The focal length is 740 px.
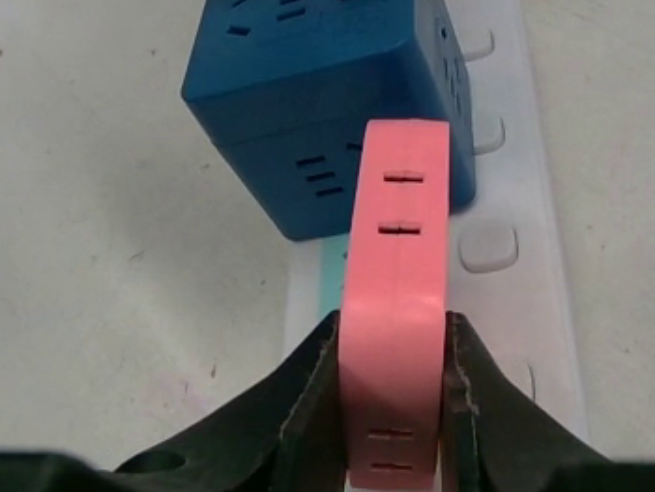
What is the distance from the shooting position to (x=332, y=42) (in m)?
0.170

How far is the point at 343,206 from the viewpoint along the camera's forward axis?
0.207 metres

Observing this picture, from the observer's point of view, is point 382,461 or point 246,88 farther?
point 246,88

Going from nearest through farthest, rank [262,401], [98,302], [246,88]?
[262,401] → [246,88] → [98,302]

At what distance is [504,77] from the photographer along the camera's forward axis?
23.1 centimetres

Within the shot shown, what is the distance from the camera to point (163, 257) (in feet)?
0.929

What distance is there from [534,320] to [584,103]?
0.108m

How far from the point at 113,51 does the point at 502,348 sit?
28.1 cm

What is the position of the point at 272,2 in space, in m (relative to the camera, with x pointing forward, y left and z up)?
(0.187, 0.013, 0.061)

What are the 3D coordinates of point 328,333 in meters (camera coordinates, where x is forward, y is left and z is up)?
(0.129, 0.000, -0.015)

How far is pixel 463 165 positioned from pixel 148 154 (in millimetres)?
170

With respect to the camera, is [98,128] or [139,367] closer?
[139,367]

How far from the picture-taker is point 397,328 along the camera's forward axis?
4.44 inches

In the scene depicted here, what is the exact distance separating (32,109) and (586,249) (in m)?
0.279

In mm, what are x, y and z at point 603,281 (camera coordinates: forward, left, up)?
(209, -82, -11)

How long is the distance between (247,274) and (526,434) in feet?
0.614

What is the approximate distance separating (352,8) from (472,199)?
6.3cm

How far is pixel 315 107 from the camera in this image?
0.176 metres

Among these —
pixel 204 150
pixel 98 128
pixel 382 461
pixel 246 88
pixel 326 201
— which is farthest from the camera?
pixel 98 128

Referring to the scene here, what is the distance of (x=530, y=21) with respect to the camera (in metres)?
0.286

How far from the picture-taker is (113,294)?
0.921ft

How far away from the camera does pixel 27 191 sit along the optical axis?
338mm
